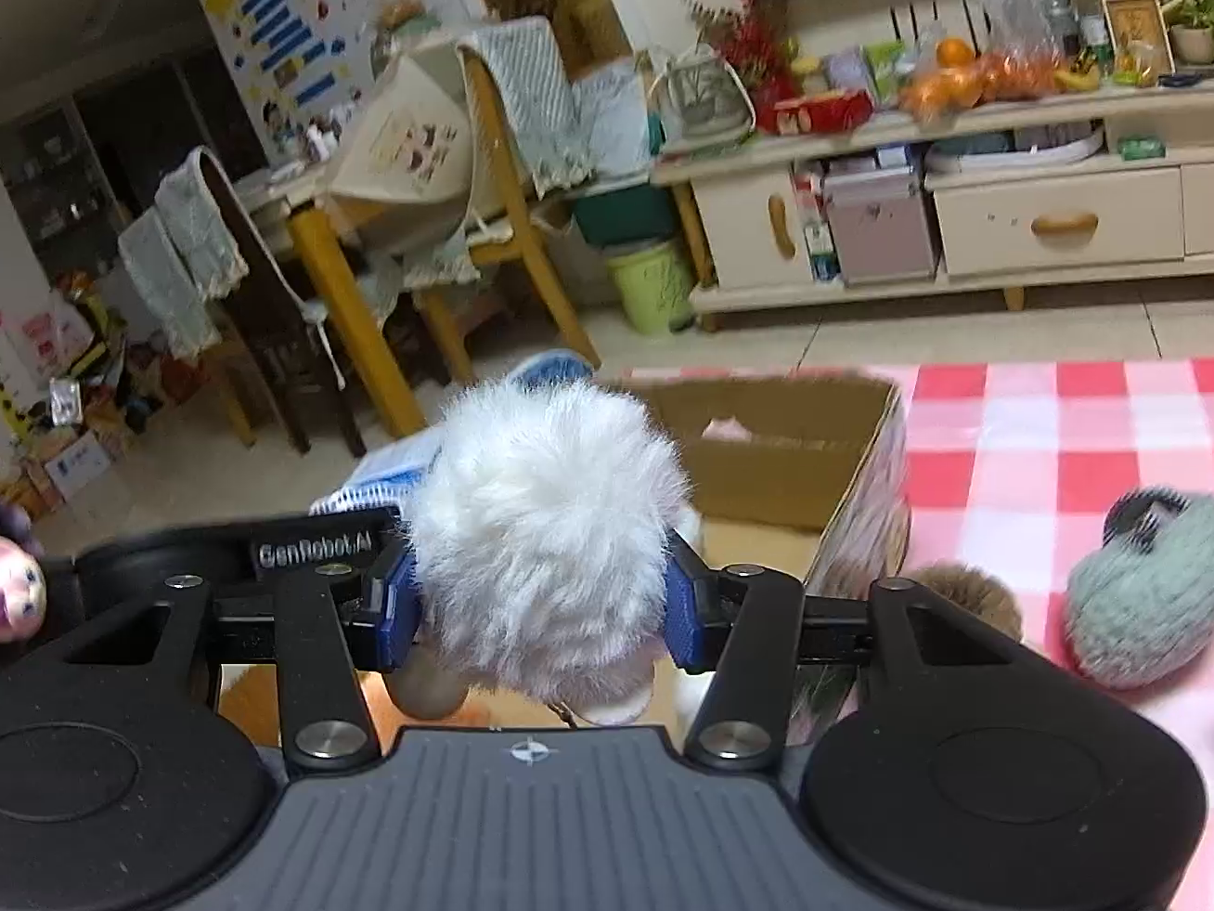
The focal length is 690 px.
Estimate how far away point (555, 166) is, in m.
1.563
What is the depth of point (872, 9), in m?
1.225
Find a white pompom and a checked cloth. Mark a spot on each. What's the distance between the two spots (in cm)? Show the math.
White pompom: at (544, 527), depth ≈ 11.2 cm
Checked cloth: at (1040, 434), depth ≈ 32.3 cm
Offset in the image plane ≈ 29.0 cm
Depth offset = 32.3 - 11.2 = 21.1 cm
Total distance = √(offset in the image plane² + depth offset²) = √(29.0² + 21.1²) = 35.9 cm
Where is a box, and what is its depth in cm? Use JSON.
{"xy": [790, 452], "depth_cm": 32.7}
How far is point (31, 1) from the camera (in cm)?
218.0
